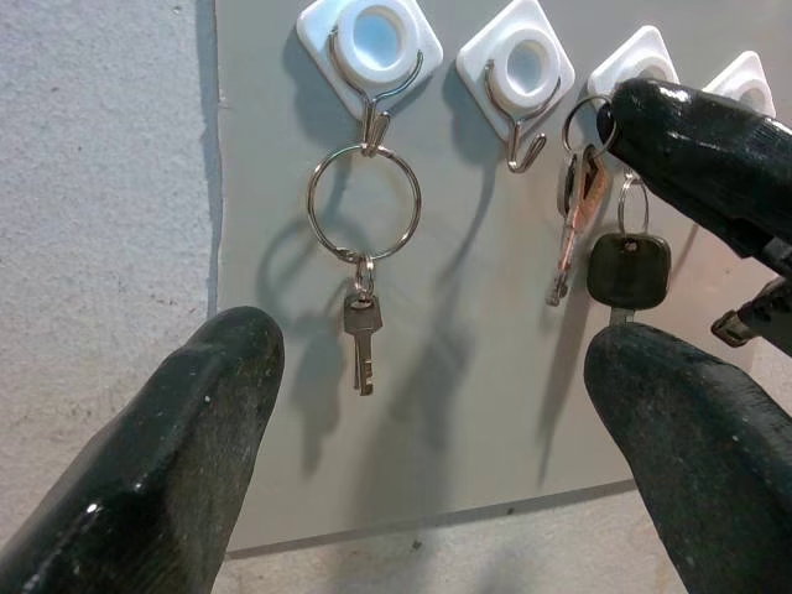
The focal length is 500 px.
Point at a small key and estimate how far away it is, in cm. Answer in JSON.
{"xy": [361, 312], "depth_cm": 18.5}
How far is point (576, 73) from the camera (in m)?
0.202
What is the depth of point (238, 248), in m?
0.176
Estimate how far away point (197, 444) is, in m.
0.062
